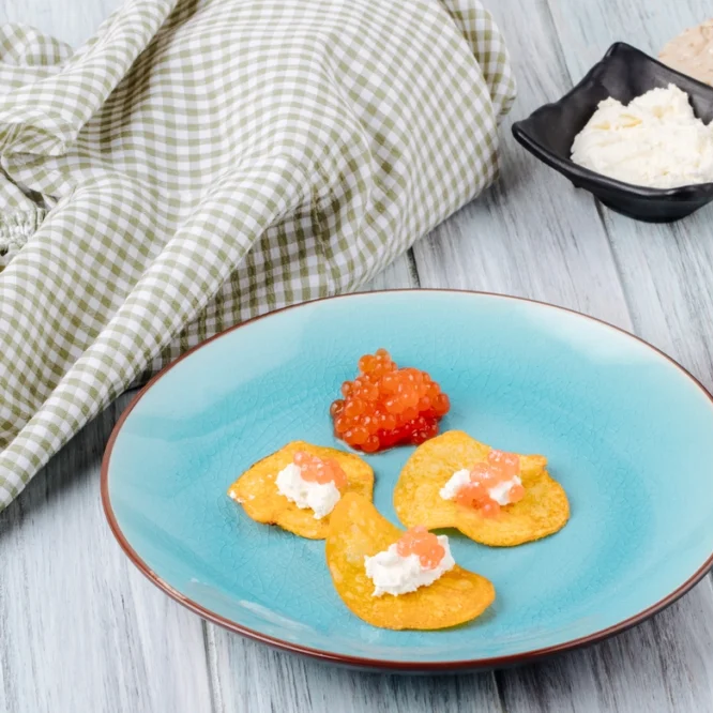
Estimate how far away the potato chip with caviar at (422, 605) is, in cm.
95.5
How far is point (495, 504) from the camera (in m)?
0.993
